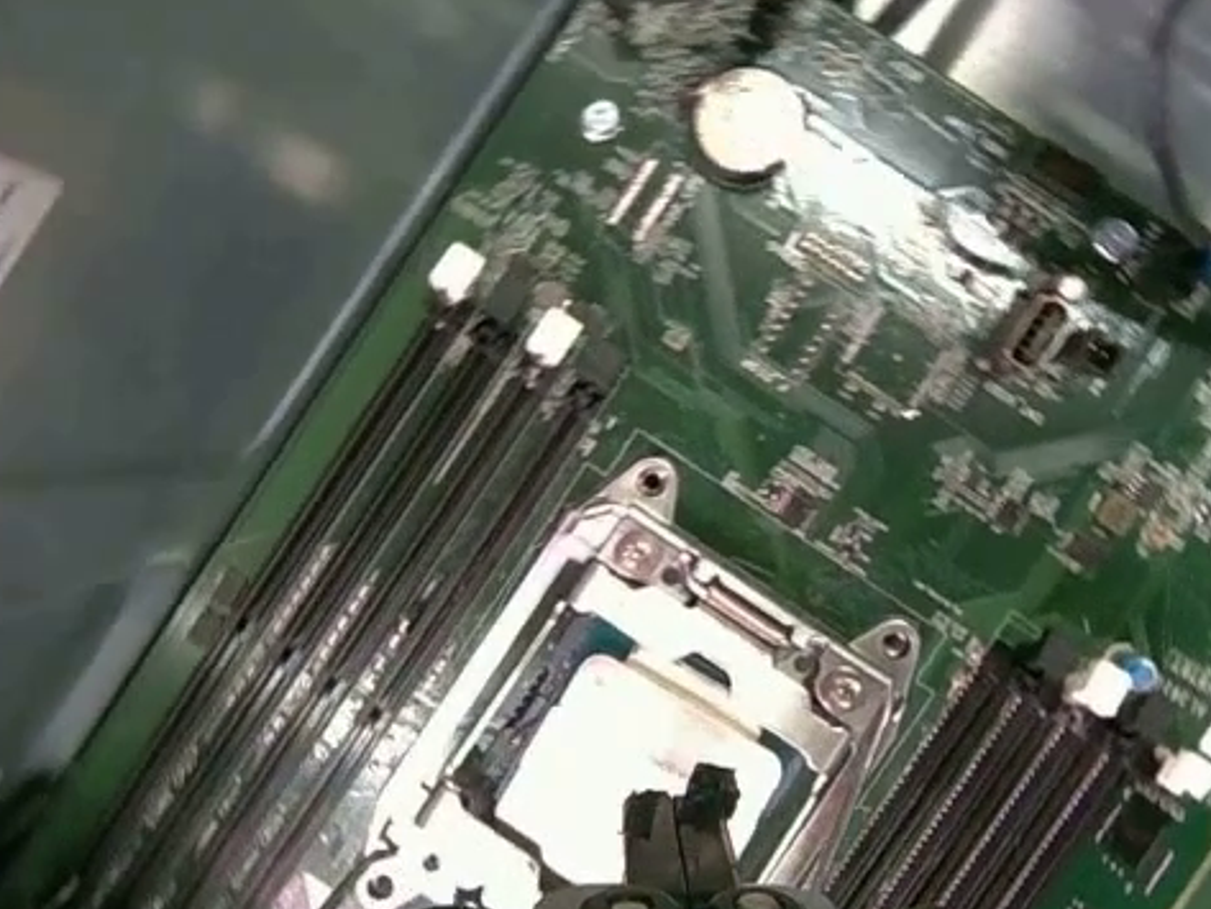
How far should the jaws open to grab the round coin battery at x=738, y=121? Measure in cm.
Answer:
about 2 cm
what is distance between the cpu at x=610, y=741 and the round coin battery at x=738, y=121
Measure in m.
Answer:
about 0.12 m
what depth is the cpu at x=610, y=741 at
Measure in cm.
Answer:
about 19 cm
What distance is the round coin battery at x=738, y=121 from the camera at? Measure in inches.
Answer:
about 8 in
